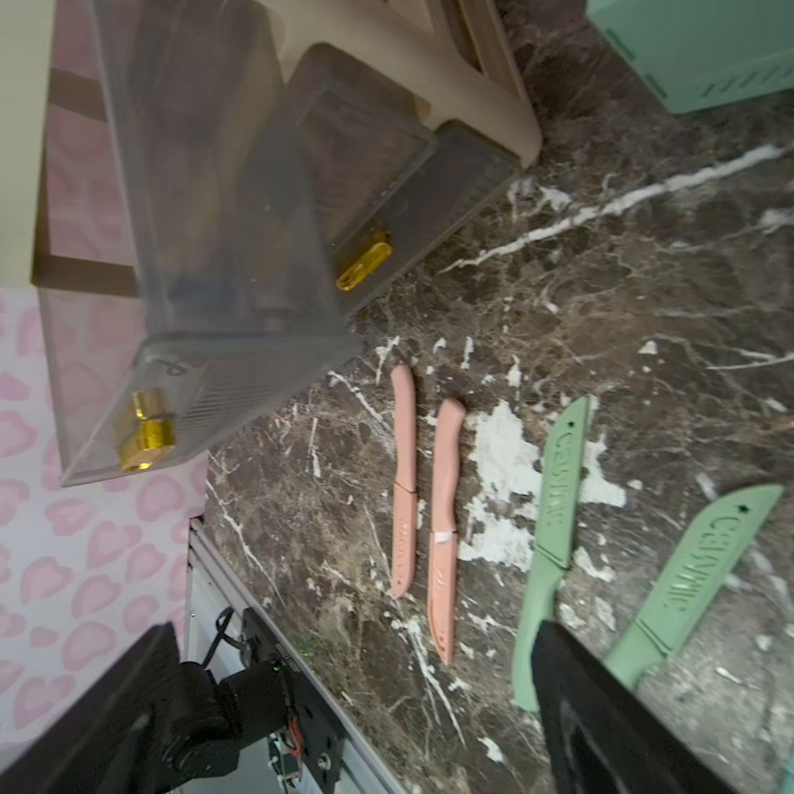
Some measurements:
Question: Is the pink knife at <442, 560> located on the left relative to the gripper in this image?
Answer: No

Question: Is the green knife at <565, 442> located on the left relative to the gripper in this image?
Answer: No

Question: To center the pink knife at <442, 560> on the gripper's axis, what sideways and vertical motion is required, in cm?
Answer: Move the gripper 6.1 centimetres right and 14.3 centimetres down.

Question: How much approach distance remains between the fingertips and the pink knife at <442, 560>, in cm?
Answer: The pink knife at <442, 560>: 16.7 centimetres.

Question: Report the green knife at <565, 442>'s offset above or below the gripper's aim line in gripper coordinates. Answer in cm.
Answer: Move the gripper 4.0 centimetres down.

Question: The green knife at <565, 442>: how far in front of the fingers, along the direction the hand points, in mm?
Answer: 145 millimetres from the fingertips.

